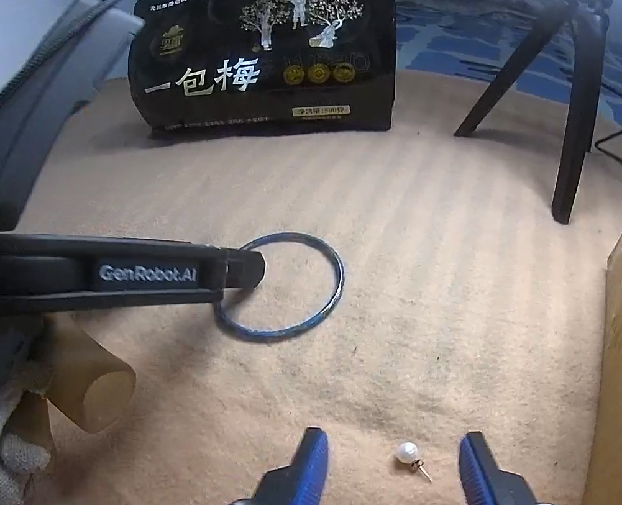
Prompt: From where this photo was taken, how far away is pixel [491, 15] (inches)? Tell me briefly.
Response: In camera coordinates, pixel [491, 15] has a depth of 30.5 inches.

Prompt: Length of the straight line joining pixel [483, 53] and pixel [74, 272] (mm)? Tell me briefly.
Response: The real-world distance between pixel [483, 53] and pixel [74, 272] is approximately 657 millimetres.

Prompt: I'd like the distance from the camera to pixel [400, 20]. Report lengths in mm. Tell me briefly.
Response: The z-distance from the camera to pixel [400, 20] is 713 millimetres.

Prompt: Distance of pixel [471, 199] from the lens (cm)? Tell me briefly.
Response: From the viewpoint of this photo, pixel [471, 199] is 23.7 centimetres away.

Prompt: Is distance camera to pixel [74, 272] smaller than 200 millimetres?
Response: yes

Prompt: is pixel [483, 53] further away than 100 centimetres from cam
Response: no

